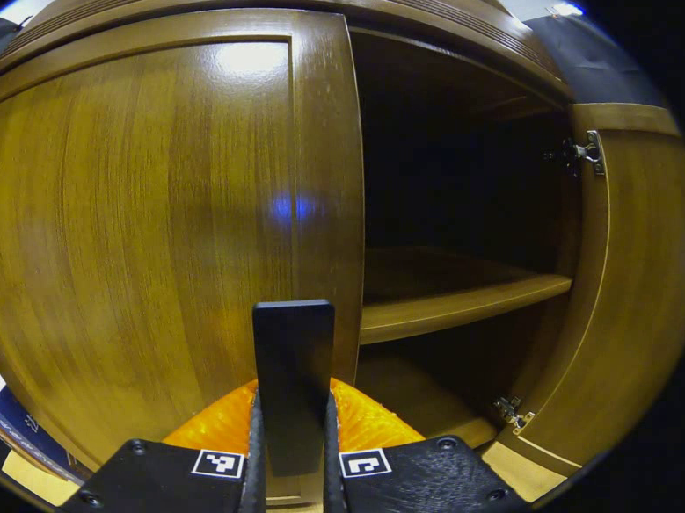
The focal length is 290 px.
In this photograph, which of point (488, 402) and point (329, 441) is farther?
point (488, 402)

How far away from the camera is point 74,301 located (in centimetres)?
9.7

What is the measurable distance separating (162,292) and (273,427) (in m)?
0.093

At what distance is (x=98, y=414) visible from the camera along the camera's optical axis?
0.368 feet

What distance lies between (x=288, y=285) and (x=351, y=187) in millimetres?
62

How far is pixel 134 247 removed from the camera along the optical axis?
0.105 meters

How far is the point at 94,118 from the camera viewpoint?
0.264 ft

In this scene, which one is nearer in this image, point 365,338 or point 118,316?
point 118,316

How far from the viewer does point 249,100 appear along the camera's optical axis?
107mm

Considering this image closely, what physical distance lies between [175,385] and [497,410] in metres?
0.452

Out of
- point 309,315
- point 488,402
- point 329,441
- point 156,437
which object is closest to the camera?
point 329,441

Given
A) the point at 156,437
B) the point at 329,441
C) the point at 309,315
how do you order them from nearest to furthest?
the point at 329,441 → the point at 309,315 → the point at 156,437

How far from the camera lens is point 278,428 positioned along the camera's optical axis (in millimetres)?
109

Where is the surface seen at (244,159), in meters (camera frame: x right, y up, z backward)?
(-0.043, 0.050, -0.114)

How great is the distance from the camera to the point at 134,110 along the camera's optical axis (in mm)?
88

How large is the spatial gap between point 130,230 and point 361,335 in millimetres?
136

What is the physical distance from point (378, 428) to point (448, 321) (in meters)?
0.107

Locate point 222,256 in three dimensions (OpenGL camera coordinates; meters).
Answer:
(-0.055, 0.000, -0.121)

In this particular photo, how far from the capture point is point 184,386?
12.9cm

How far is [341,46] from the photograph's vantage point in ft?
0.365

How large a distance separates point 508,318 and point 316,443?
0.342 m

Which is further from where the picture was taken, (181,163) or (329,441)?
(181,163)

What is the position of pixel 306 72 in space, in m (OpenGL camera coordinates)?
(-0.014, 0.104, -0.111)
